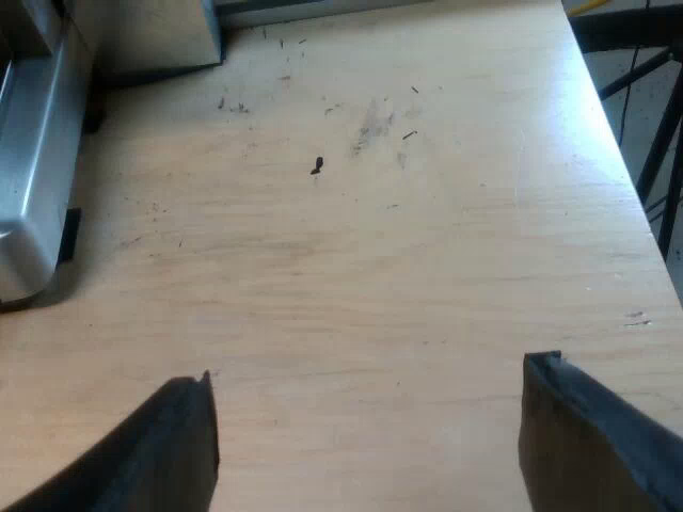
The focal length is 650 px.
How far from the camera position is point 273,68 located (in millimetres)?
416

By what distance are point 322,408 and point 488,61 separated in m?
0.24

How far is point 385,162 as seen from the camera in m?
0.36

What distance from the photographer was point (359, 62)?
0.41 metres

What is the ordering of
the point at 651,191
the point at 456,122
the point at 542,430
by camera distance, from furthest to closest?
the point at 651,191, the point at 456,122, the point at 542,430

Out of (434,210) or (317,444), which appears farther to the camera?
(434,210)

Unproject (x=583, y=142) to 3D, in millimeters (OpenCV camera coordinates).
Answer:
(125, -67, 353)

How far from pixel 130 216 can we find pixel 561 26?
11.13 inches

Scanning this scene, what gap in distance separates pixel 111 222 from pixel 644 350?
0.908 ft

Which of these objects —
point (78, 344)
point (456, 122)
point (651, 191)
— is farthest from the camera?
point (651, 191)

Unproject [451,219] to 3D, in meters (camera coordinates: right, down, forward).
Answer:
(0.052, -0.025, 0.336)

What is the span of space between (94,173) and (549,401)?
0.34 meters

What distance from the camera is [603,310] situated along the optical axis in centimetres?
29.7

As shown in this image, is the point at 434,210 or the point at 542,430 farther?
the point at 434,210

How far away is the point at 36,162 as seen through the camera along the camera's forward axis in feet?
1.06

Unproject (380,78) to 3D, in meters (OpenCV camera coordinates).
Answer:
(0.018, -0.116, 0.400)

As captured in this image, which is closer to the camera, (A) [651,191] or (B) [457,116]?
(B) [457,116]

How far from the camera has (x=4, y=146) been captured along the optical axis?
0.33 meters

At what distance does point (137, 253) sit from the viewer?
34.8cm

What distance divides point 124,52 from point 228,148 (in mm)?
97

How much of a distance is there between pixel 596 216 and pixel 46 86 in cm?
29.4

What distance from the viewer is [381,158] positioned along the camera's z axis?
364 millimetres

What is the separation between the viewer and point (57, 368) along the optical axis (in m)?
0.32
